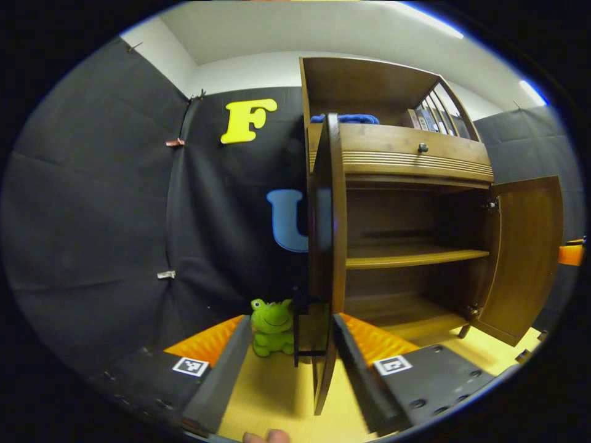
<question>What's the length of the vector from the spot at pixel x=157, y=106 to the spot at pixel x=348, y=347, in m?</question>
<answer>1.116 m</answer>
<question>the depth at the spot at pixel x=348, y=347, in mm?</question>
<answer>86 mm</answer>
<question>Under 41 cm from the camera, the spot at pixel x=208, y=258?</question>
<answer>no</answer>
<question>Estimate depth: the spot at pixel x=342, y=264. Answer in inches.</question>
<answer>5.8 in</answer>
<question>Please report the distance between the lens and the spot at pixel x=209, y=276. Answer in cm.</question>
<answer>85.0 cm</answer>
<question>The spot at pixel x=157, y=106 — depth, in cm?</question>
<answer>61.0 cm</answer>
